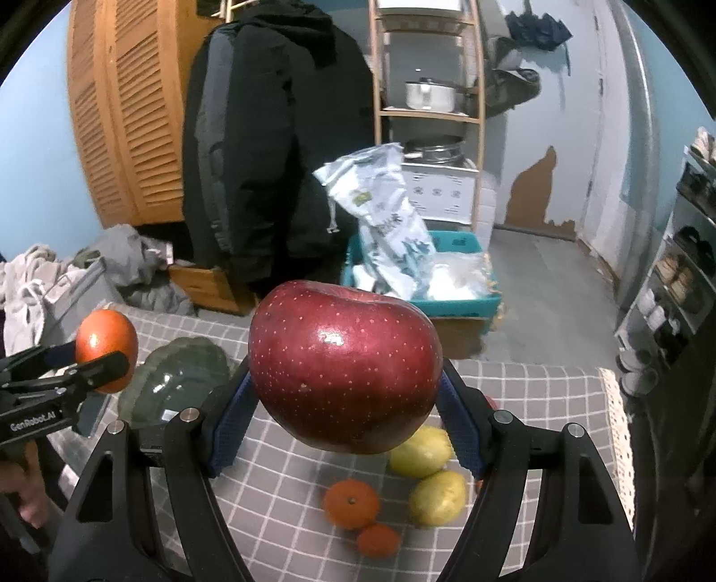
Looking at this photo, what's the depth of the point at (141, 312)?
0.531m
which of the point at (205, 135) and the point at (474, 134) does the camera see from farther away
The point at (474, 134)
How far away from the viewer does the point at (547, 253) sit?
1.295m
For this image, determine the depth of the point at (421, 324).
0.088m
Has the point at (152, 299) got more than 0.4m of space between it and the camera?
Yes
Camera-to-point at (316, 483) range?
0.286m
